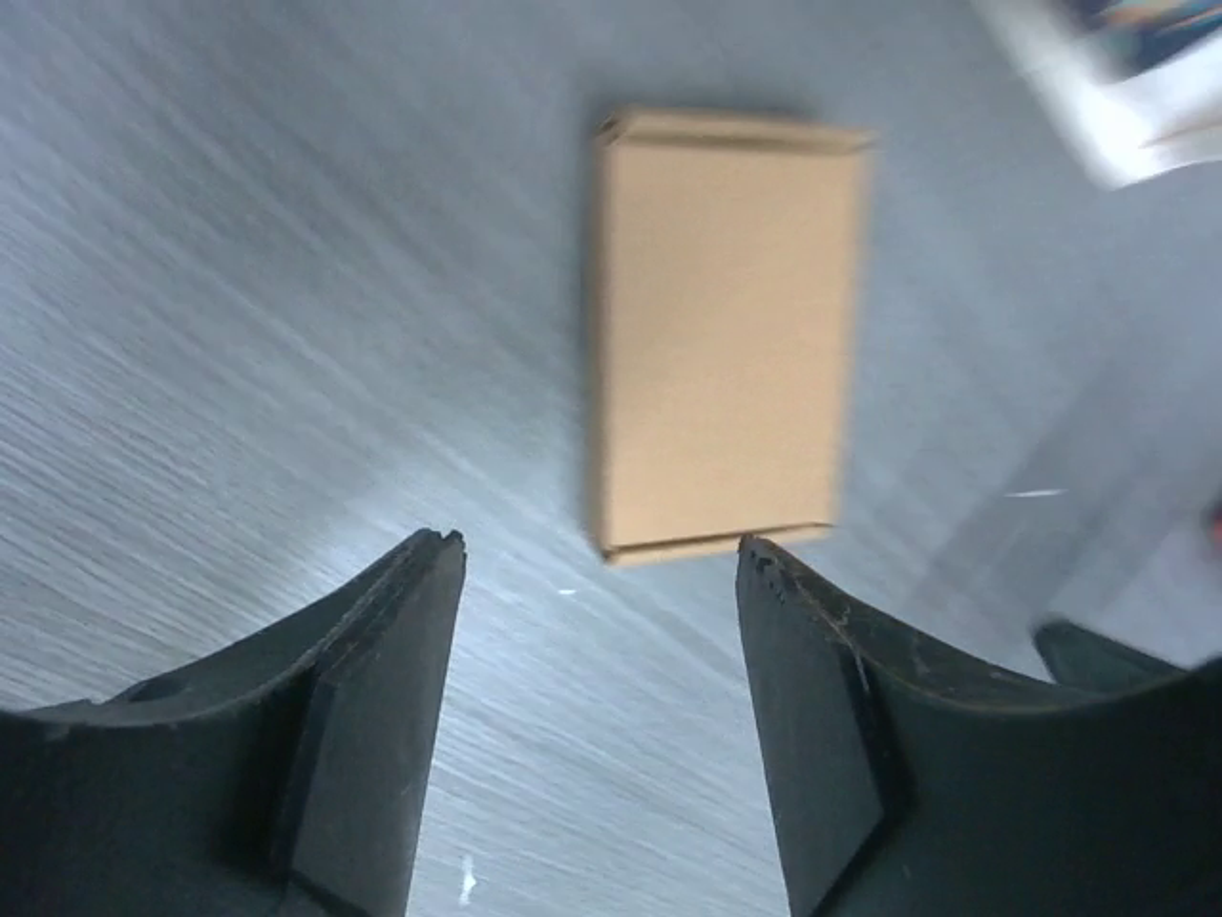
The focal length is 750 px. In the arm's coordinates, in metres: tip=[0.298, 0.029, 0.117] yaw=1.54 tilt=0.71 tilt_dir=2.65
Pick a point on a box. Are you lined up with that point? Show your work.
Box: at (728, 234)
Spot straight below the gripper: (485, 443)
Gap right in the image ≈ 0.069 m
Gap up in the image ≈ 0.065 m
Image right, in the arm's axes = (cos(yaw), sin(yaw)) = (cos(1.54), sin(1.54)) = (0.031, 1.000)
Image up, in the arm's axes = (-sin(yaw), cos(yaw)) = (-1.000, 0.031)
Move = gap right × image right + gap up × image up = 0.069 × (0.031, 1.000) + 0.065 × (-1.000, 0.031) = (-0.063, 0.071) m
New position = tip + move = (0.298, 0.029) + (-0.063, 0.071) = (0.235, 0.100) m
Distance to move = √((-0.063)² + 0.071²) = 0.095 m
Lined up (within 0.02 m)? 0.095 ≥ 0.02, so no
